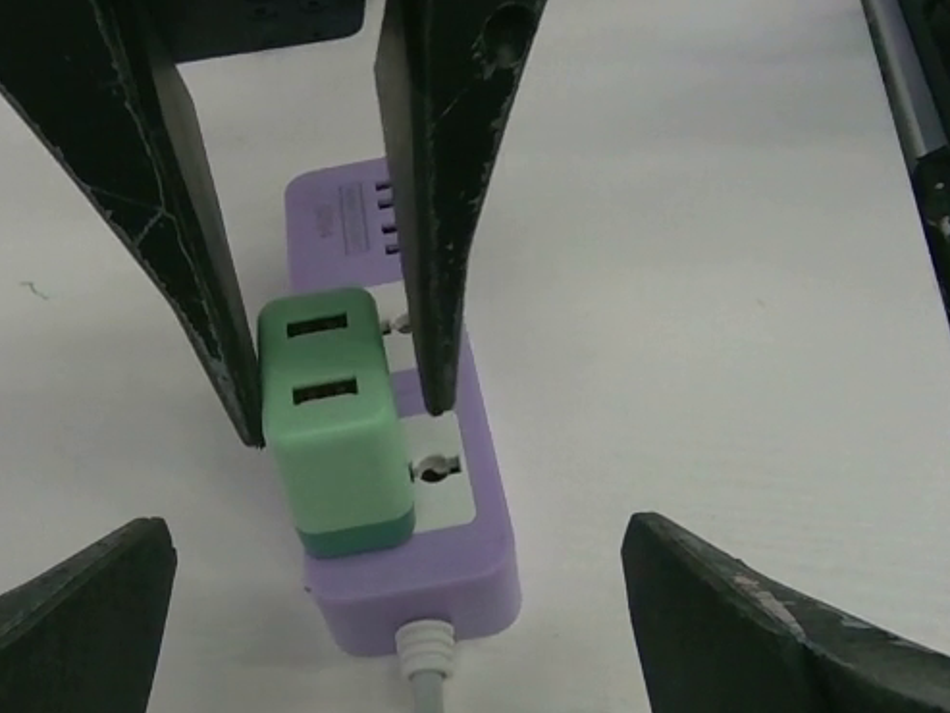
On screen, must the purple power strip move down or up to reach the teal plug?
up
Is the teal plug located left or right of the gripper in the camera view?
left
